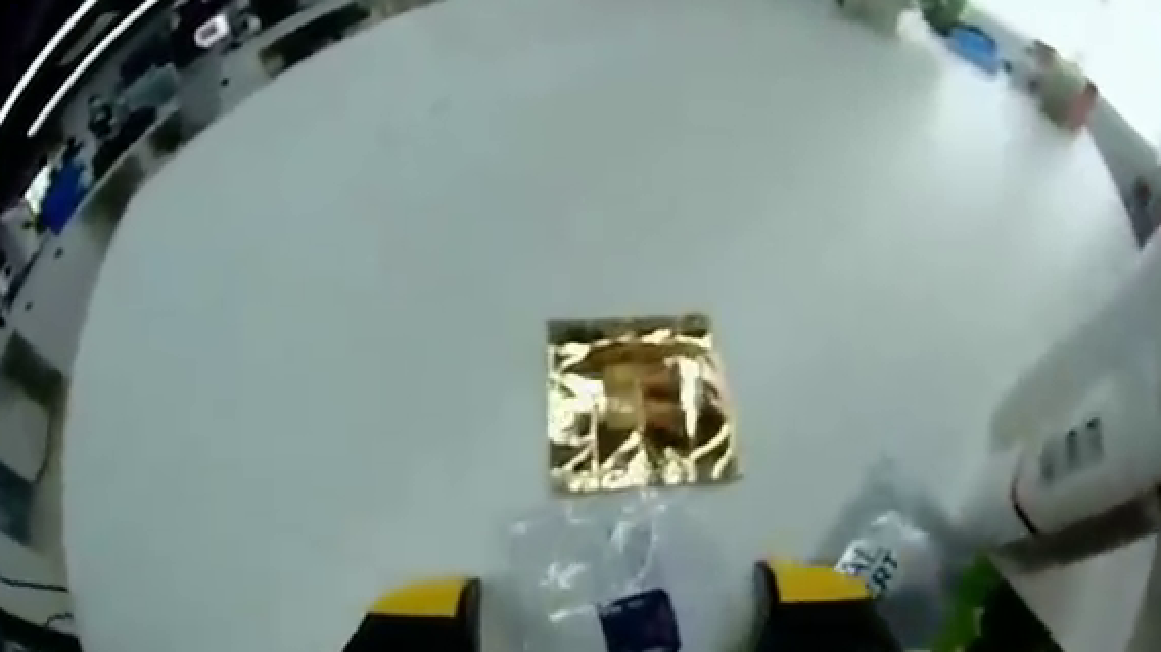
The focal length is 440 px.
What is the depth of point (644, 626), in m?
0.112
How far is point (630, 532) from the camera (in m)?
0.127
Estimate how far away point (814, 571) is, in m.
0.083
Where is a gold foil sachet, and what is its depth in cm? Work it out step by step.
Location: (640, 401)
Edge pixels: (547, 408), (729, 398)
Apparent size = √((729 − 547)² + (408 − 398)²) = 182 px
Real size ≈ 6.3 cm
Depth = focal length × real size / apparent size = 440 × 6.3 / 182 = 15.2 cm
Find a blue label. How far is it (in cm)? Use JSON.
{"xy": [614, 622], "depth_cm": 11.3}
